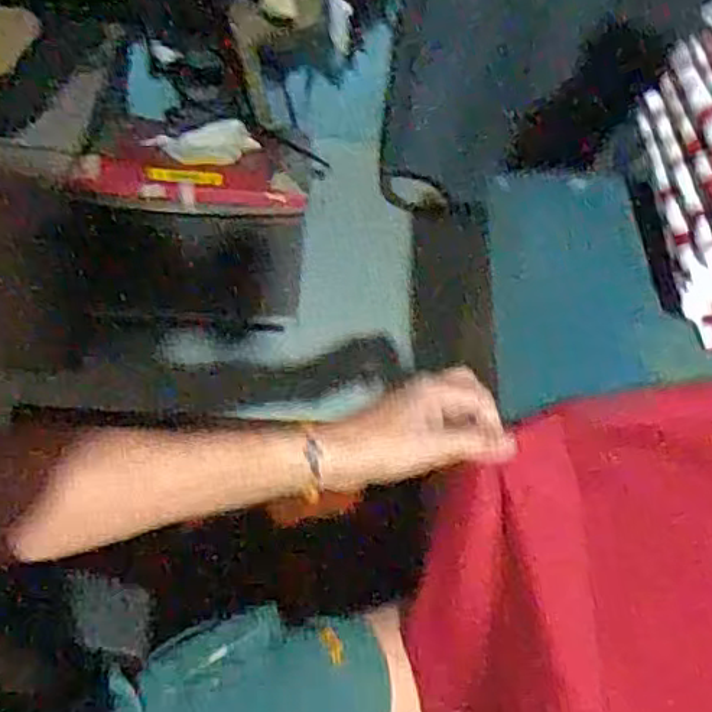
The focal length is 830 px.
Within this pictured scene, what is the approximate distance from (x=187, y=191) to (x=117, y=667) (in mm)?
822

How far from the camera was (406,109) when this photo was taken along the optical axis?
63.57 inches

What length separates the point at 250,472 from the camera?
21.92 inches

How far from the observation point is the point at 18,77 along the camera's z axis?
1.309 metres

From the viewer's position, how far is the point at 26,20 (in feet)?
4.202

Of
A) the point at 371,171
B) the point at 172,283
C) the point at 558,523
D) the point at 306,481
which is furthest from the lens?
the point at 371,171

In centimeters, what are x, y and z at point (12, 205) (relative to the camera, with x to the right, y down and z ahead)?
(-52.4, -22.9, 126.3)

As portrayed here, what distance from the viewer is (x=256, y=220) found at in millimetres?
1402

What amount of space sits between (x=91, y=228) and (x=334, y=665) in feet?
2.883

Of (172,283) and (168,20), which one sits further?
(172,283)

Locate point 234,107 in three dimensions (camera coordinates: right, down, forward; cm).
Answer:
(-21.0, -43.1, 143.2)

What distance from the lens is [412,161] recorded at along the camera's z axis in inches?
67.10

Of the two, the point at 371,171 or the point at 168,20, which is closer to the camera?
the point at 168,20

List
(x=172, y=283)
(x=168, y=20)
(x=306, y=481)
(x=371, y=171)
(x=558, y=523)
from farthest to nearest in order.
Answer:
1. (x=371, y=171)
2. (x=172, y=283)
3. (x=168, y=20)
4. (x=558, y=523)
5. (x=306, y=481)

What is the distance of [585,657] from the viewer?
61.8 centimetres

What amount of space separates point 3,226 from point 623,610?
105.6 centimetres

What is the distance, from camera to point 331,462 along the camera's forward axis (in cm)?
56.0

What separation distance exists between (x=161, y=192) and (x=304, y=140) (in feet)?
1.210

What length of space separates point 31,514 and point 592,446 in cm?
39.3

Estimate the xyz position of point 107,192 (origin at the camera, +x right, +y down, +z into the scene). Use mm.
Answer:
(-383, -252, 1275)

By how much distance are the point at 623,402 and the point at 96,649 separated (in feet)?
1.409

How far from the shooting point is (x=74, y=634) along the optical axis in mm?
602

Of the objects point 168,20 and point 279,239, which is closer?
point 168,20
